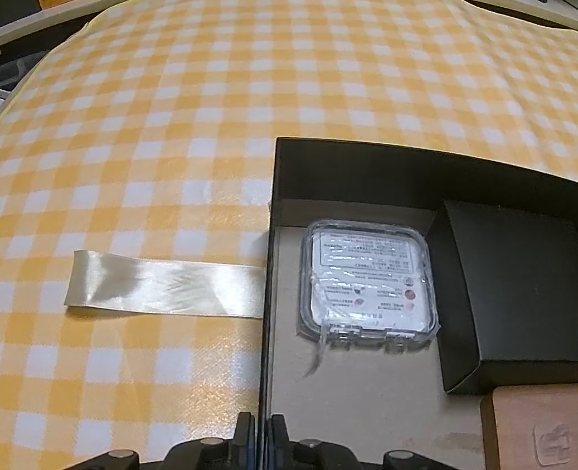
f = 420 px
Depth comparison between the spot at [392, 352] and the spot at [147, 245]: which is farther? Format: JSON Answer: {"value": "spot at [147, 245]"}
Estimate depth: the spot at [302, 416]. [mm] Format: JSON Answer: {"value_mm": 185}
Okay, the spot at [426, 6] versus the spot at [575, 311]: which one's closer to the camera? Format: JSON Answer: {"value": "spot at [575, 311]"}
The spot at [204, 39] closer than the spot at [430, 187]? Format: JSON Answer: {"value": false}
Give an estimate of the distance between the spot at [575, 311] and the spot at [302, 416]. [mm] Format: JSON Answer: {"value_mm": 157}
